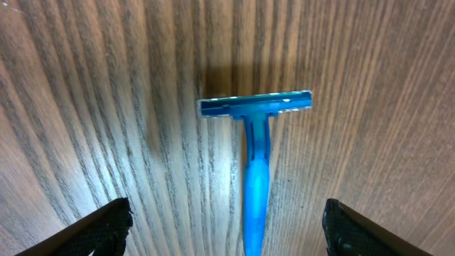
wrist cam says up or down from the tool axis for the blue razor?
Go up.
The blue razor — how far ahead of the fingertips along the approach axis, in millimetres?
It's 7 mm.
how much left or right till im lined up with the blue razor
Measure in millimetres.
My estimate is 10 mm to the right.
